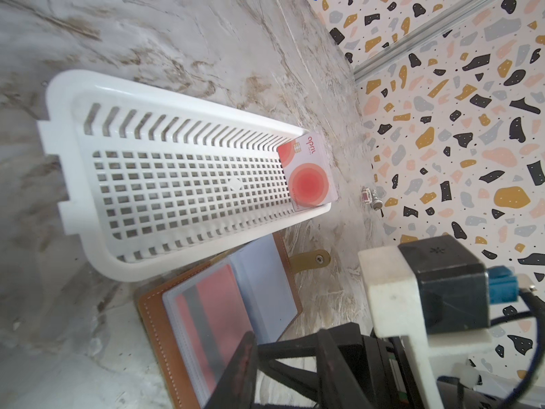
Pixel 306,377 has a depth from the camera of 167mm.
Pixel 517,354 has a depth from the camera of 505mm.
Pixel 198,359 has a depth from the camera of 171mm.
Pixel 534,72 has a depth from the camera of 534mm.
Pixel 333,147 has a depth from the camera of 480mm.
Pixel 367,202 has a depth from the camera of 564mm.
